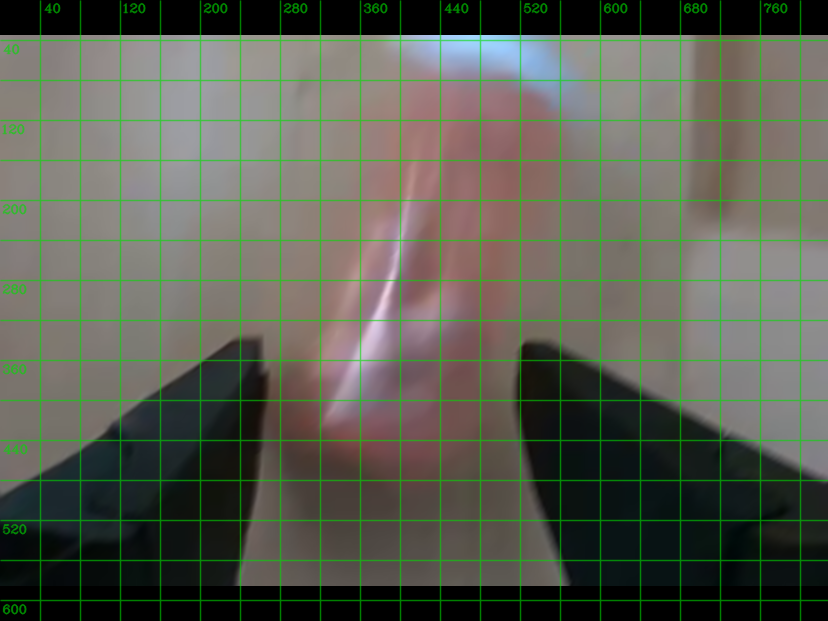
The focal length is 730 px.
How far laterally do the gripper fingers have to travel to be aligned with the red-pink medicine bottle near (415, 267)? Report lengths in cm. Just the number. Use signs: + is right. +0.3
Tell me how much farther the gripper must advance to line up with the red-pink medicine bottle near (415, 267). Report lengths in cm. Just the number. 1.7
